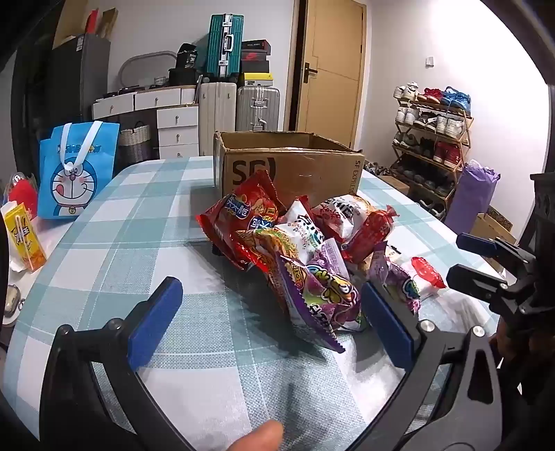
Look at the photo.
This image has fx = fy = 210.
Input: Find the distance between the point at (331, 176) and the camera.
Output: 36.6 cm
Input: How far apart, point to point, are the purple bag at (318, 298) and the red noodle bags at (242, 211)?
Output: 12.9 cm
Input: Guess how far the white packet at (301, 225) is from the lens.
Output: 23.8 cm
Input: Estimate, in the real 3D scene, the distance from the point at (346, 341) to the white packet at (301, 225).
Output: 14.1 cm
Input: Depth of the purple bag at (318, 298) from the viewer?
Output: 18.3 cm
Input: depth of the point at (270, 374)
Output: 16.2 cm
